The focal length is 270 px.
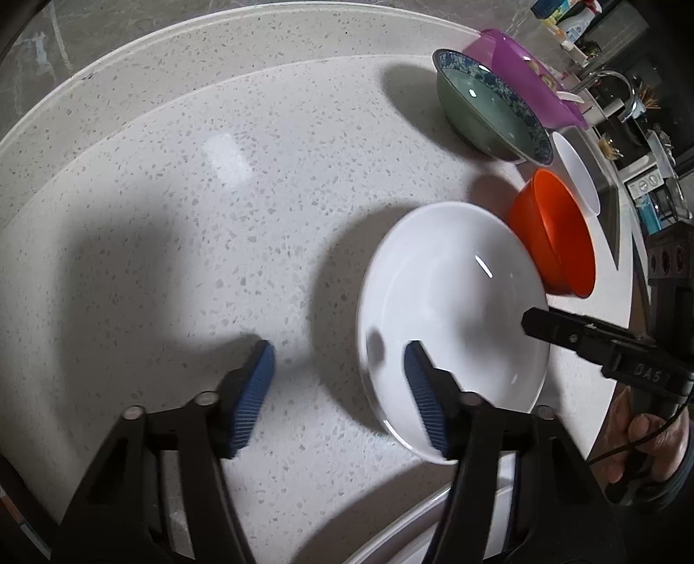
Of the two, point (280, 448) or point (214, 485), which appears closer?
point (214, 485)

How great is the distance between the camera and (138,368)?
0.105 m

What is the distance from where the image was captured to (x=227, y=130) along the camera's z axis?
144 mm

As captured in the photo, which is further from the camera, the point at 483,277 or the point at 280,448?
the point at 483,277

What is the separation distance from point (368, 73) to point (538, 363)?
0.958ft

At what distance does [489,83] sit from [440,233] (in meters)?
0.256

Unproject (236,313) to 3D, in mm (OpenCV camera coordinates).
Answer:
(-56, 17, 129)

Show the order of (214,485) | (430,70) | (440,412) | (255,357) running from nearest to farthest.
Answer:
(214,485), (440,412), (255,357), (430,70)

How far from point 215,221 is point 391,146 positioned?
13.6 cm

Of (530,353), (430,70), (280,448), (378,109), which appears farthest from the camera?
(430,70)

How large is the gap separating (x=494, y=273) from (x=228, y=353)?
0.182 m

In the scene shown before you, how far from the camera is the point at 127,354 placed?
0.343ft

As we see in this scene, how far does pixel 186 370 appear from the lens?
115 mm

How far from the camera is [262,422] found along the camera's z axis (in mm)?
122

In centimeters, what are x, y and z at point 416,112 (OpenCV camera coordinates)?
(6.7, -15.7, 20.5)

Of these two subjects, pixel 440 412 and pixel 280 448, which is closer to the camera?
pixel 440 412

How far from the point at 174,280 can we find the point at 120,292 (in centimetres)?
3.7

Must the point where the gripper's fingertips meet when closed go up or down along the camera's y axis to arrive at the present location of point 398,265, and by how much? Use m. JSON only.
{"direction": "up", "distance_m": 0.043}

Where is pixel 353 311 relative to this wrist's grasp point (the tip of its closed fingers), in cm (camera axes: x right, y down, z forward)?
(0.5, -1.8, 1.7)

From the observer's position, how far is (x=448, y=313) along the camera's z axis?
6.37 inches

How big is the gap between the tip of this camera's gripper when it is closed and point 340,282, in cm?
3.8

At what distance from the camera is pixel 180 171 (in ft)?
0.427

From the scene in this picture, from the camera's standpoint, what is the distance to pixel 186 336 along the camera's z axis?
0.118 meters

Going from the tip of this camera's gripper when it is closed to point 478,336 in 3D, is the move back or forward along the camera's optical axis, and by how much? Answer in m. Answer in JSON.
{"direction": "forward", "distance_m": 0.035}

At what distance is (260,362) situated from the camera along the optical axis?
0.098 metres

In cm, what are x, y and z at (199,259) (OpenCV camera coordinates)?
(-7.8, -1.2, 12.8)

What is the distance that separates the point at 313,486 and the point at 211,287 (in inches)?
5.02
